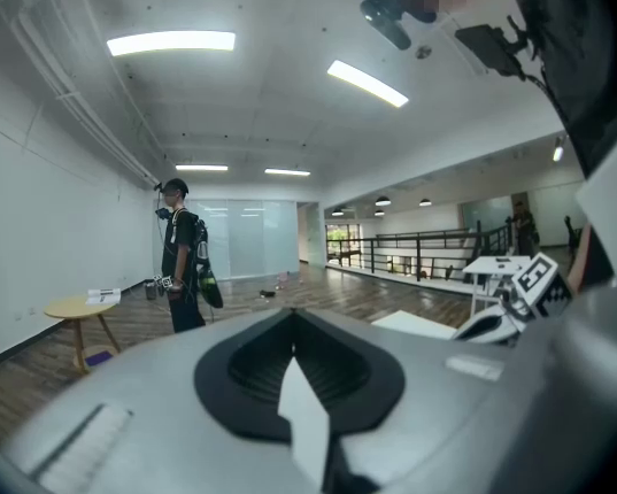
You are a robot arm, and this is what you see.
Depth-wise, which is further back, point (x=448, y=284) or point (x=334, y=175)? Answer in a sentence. As for point (x=448, y=284) and point (x=334, y=175), the farther away is point (x=334, y=175).
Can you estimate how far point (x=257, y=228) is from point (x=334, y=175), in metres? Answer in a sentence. distance from point (x=334, y=175) to point (x=257, y=228) is roughly 2.72 m
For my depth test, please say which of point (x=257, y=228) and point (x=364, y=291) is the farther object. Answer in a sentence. Between point (x=364, y=291) and point (x=257, y=228), the one that lies farther from the camera is point (x=257, y=228).
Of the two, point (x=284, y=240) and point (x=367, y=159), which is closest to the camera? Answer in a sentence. In the depth comparison of point (x=284, y=240) and point (x=367, y=159), the closer one is point (x=367, y=159).
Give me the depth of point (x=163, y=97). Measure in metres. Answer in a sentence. Point (x=163, y=97) appears at a camera distance of 1.62 m.
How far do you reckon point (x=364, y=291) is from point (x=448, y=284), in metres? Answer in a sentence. Point (x=364, y=291) and point (x=448, y=284) sit about 1.51 m from each other.
